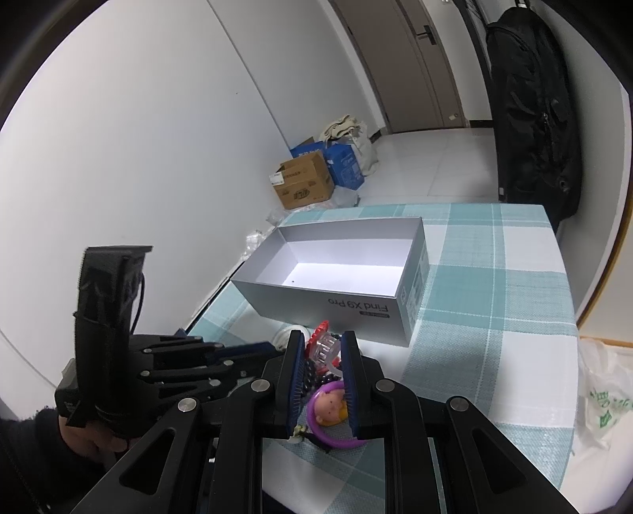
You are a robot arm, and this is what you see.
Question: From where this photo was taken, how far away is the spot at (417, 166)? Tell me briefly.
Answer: Its depth is about 140.6 centimeters.

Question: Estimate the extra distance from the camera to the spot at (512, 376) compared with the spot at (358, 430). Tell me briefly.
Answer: 6.3 centimeters, approximately.

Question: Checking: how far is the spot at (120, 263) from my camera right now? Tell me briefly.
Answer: That's 8.8 centimeters.

